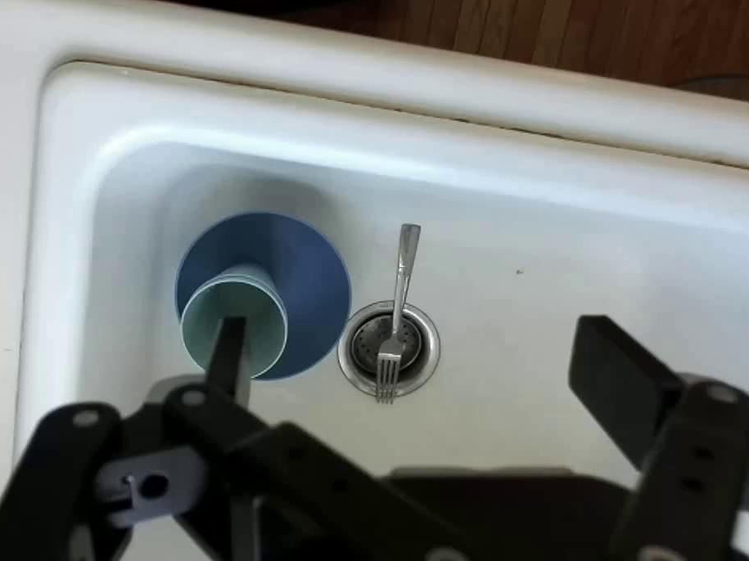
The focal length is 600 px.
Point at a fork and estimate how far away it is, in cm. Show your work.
Location: (388, 361)
Opposite edges: (381, 402), (414, 224)
Span in the image = √((414 − 381)² + (402 − 224)²) = 181 px
Actual span ≈ 20.7 cm
Depth = focal length × actual span ÷ span in the image = 600 × 20.7 ÷ 181 = 68.6 cm
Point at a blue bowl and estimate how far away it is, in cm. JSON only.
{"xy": [268, 240], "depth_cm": 56.8}
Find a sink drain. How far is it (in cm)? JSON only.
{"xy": [366, 330], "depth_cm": 67.1}
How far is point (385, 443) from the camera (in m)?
0.69
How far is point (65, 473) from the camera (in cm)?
9.3
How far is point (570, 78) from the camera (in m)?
0.43
